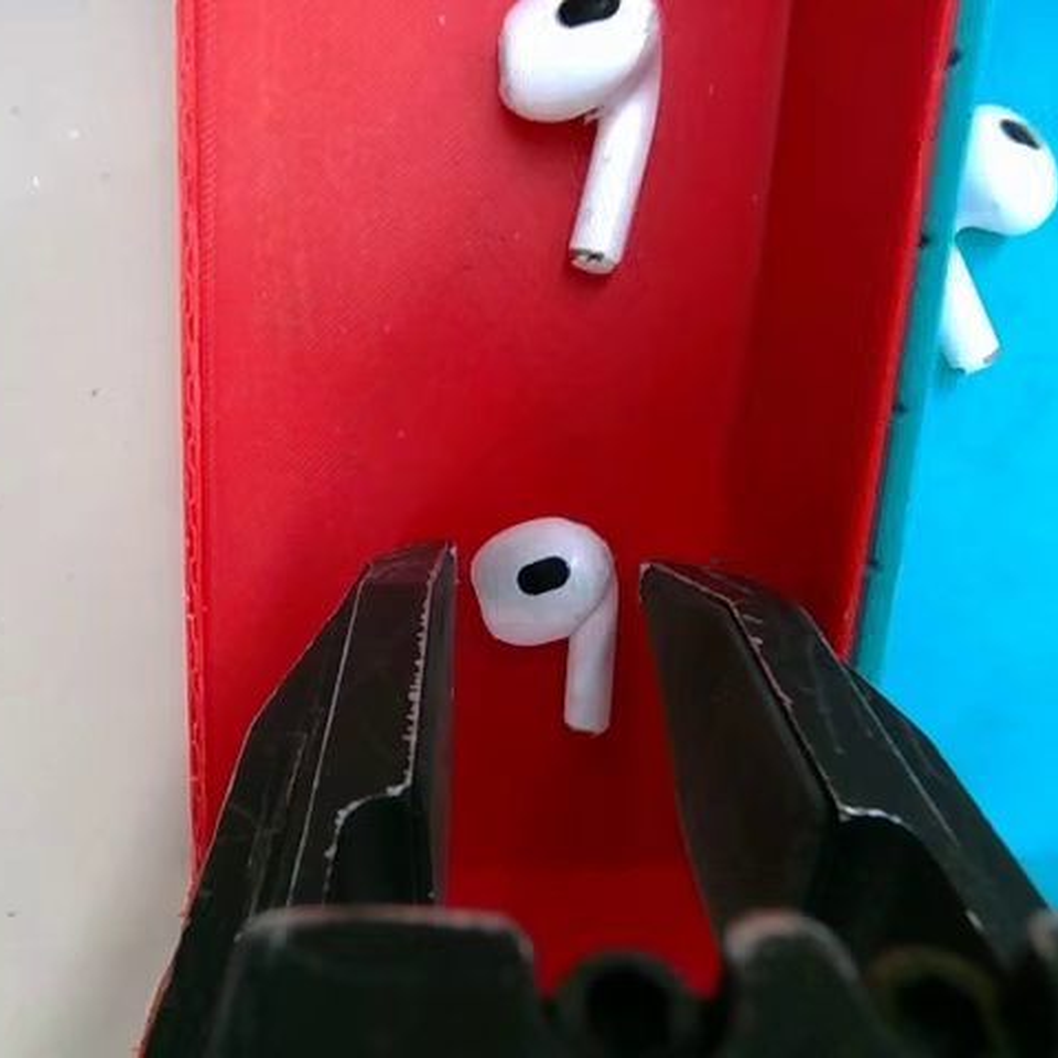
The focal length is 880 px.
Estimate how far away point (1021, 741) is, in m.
0.126
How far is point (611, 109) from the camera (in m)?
0.096
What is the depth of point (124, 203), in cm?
9.9
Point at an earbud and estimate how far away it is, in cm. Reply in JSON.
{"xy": [545, 574], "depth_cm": 10.4}
